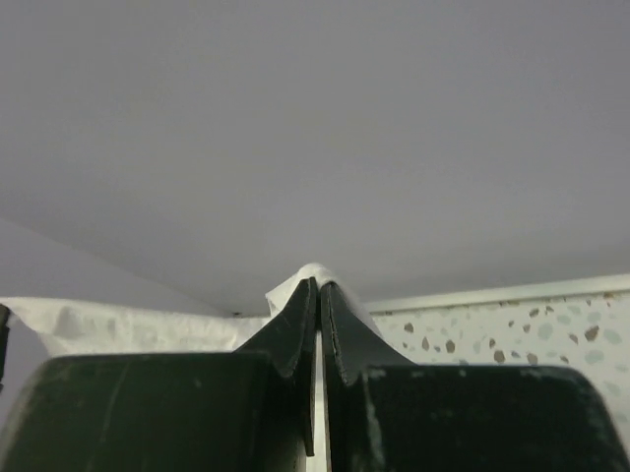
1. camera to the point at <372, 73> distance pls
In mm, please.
Estimated at 286 mm.
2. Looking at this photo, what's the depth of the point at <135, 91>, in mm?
About 345 mm.
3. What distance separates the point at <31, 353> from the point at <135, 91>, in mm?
Around 610 mm, point to point.
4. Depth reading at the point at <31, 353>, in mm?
It's about 699 mm away.
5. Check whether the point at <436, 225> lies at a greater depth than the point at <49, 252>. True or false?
false
